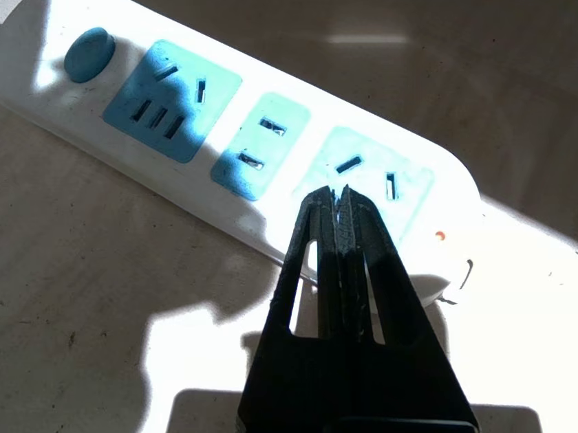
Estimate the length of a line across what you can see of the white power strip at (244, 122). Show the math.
Actual size ≈ 4.8 cm
Edges: (200, 217), (271, 67)
Size in the image = √((271 − 200)² + (217 − 67)²) = 166 px
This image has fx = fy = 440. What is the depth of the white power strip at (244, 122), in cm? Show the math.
Distance from the camera = focal length × actual size ÷ size in the image = 440 × 4.8 ÷ 166 = 12.7 cm
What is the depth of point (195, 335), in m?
0.13
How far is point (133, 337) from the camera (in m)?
0.13
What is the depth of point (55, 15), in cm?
13.8
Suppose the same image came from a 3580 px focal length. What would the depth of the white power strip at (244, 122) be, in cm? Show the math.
Distance from the camera = focal length × actual size ÷ size in the image = 3580 × 4.8 ÷ 166 = 103.5 cm
